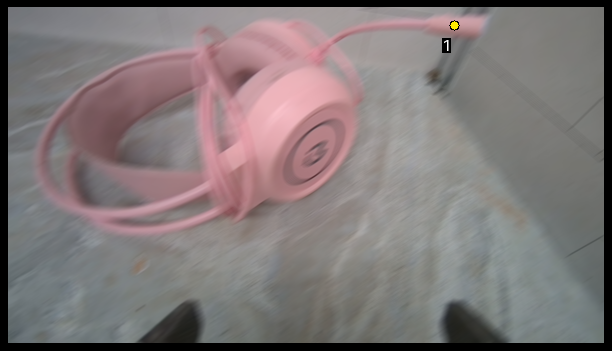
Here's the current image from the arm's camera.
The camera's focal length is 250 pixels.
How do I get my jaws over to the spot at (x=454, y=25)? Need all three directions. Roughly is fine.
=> To get to the spot at (x=454, y=25): 0.07 m right, 0.09 m up and 0.09 m forward.
